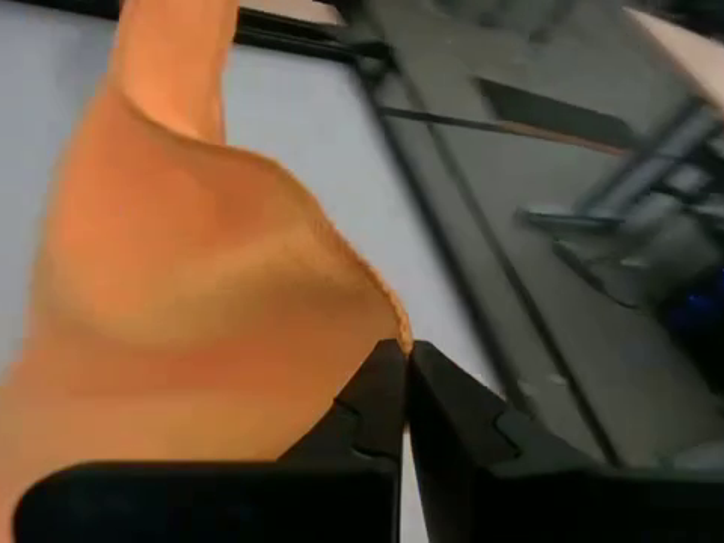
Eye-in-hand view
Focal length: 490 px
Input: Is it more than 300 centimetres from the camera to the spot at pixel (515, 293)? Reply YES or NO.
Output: NO
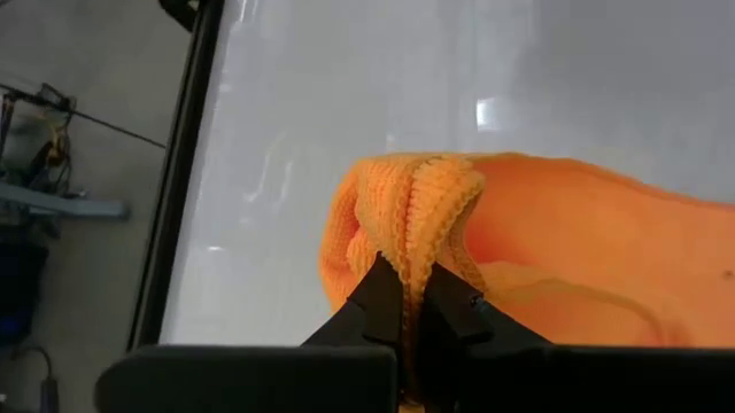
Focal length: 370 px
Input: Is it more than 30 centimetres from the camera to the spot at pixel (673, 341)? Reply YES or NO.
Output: NO
